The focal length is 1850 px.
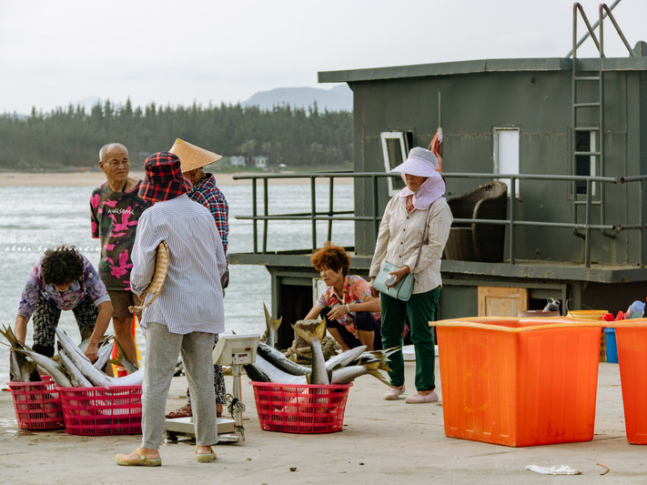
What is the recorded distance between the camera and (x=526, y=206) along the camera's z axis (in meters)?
22.8

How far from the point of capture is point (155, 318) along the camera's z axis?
969 cm

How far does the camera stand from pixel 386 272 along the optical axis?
43.0 ft

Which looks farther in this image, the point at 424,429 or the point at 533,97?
the point at 533,97

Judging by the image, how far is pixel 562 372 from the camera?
1061 centimetres

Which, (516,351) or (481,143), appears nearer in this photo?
(516,351)

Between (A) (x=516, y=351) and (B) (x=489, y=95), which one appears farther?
(B) (x=489, y=95)

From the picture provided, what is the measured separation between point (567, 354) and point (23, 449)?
3.22 metres

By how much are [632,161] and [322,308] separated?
715 centimetres

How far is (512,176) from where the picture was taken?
2051 centimetres

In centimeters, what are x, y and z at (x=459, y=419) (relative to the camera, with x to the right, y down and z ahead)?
(81, 106, 1106)

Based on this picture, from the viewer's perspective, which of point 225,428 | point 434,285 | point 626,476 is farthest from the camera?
point 434,285

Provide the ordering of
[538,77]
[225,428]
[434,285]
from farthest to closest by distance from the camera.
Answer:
[538,77], [434,285], [225,428]

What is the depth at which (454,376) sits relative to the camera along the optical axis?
11.0m

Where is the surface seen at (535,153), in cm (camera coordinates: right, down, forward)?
(258, -109, 2255)

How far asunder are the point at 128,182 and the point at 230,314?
60.9 meters

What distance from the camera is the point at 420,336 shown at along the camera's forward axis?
1297 cm

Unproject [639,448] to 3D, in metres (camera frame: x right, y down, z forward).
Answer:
(1.78, 1.16, 10.42)

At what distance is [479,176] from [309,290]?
4703 mm

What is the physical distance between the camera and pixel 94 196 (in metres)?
13.8

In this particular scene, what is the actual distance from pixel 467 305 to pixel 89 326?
9.48 metres

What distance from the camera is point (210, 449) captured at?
10.1 meters

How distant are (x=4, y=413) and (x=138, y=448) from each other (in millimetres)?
3660
